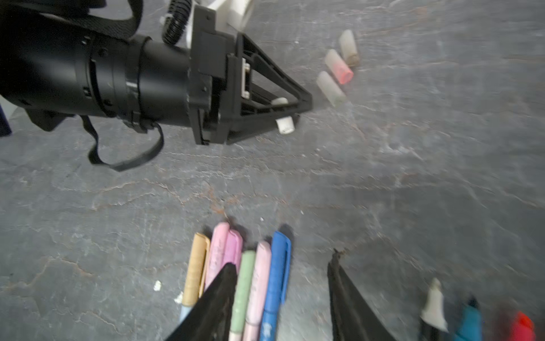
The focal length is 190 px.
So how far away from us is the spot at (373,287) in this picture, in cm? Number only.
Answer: 15.2
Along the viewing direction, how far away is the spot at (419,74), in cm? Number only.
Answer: 19.5
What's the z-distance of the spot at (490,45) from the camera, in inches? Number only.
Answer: 7.3
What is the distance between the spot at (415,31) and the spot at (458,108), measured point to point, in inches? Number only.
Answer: 3.8
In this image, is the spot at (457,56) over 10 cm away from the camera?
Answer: yes
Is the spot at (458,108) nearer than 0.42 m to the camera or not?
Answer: yes
